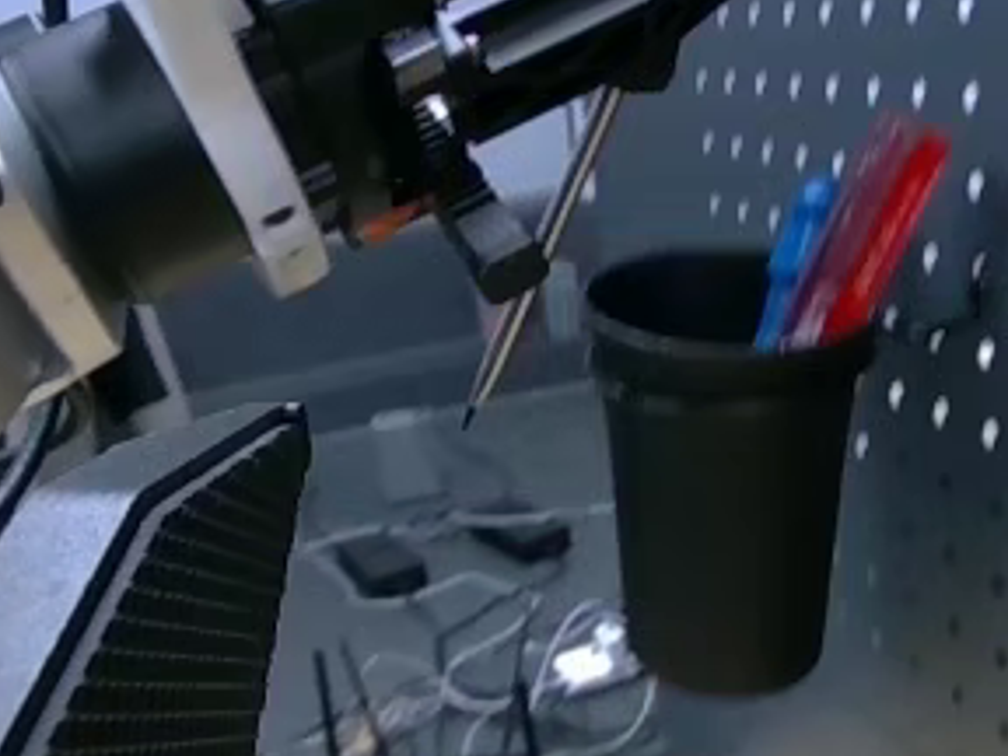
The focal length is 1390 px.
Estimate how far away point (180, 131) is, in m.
0.211
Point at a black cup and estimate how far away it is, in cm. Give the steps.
Pixel: (726, 432)
Edge pixels: (614, 474), (841, 474)
Size in the image = 841 - 614 = 227 px
True size ≈ 5.9 cm
Distance from the camera = focal length × true size / size in the image = 1390 × 5.9 / 227 = 36.1 cm
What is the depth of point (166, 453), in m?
0.088
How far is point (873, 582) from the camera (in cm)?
45.6
